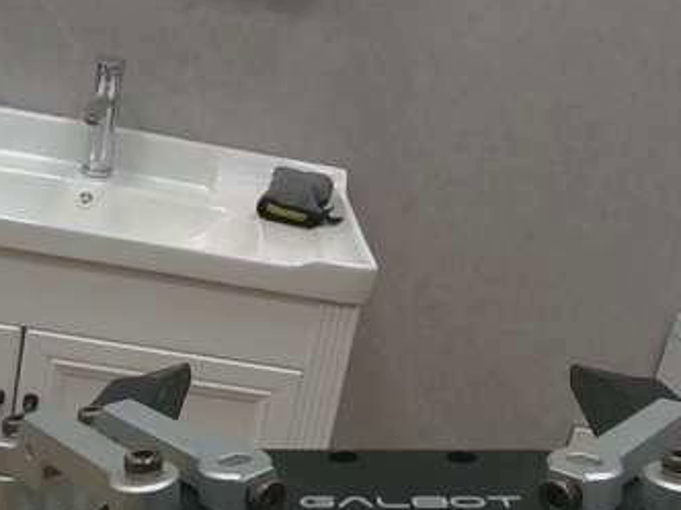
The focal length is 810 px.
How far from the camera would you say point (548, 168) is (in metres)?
1.42

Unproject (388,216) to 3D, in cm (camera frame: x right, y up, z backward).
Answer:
(8.6, 7.1, -141.2)

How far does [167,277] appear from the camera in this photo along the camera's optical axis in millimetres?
926

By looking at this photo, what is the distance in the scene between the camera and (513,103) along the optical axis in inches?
54.18

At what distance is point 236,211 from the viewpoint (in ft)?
4.11

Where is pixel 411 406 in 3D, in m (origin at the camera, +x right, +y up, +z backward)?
(0.133, -0.282, -1.523)

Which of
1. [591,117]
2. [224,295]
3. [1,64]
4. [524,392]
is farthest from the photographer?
[524,392]

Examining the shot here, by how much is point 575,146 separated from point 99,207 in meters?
0.82

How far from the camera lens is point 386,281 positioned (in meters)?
1.44

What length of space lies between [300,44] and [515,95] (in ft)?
1.26

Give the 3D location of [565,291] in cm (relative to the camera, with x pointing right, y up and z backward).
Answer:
(41.6, -6.7, -148.6)

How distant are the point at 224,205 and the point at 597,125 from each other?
672 mm

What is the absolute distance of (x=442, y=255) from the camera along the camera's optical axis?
4.733 ft

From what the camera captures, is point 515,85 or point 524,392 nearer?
point 515,85

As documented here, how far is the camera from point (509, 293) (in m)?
1.48

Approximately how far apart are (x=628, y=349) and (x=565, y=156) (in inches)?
15.83

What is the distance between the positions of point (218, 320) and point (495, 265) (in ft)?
2.19

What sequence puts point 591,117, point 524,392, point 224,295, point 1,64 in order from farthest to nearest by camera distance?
point 524,392 > point 591,117 > point 1,64 > point 224,295

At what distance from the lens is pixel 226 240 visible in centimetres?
117.3

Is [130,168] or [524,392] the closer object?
[130,168]

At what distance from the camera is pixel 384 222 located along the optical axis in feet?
4.64

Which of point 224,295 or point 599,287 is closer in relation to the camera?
point 224,295

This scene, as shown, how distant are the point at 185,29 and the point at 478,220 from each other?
605mm
